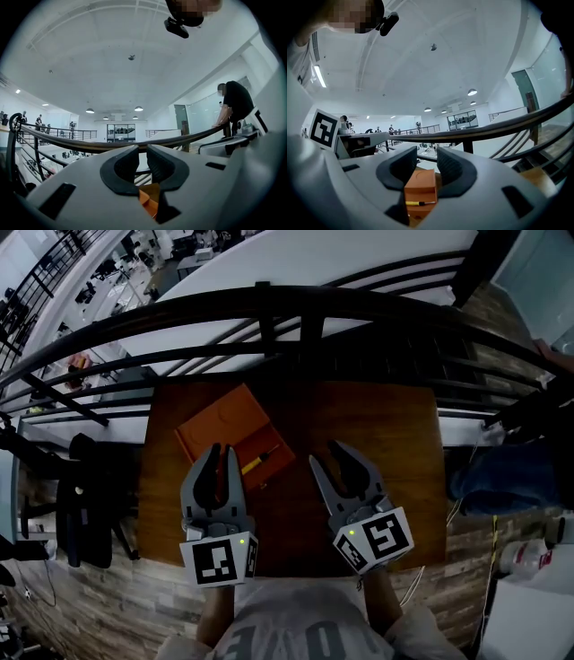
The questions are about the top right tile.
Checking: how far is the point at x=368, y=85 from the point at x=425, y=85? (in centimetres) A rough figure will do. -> approx. 265 cm
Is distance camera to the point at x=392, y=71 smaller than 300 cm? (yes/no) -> yes
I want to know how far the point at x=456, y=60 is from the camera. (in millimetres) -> approx. 2111 mm
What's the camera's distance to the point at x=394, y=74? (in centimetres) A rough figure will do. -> approx. 227 cm
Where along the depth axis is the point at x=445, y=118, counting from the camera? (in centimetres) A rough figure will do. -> approx. 601 cm
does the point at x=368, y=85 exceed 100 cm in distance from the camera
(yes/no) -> yes
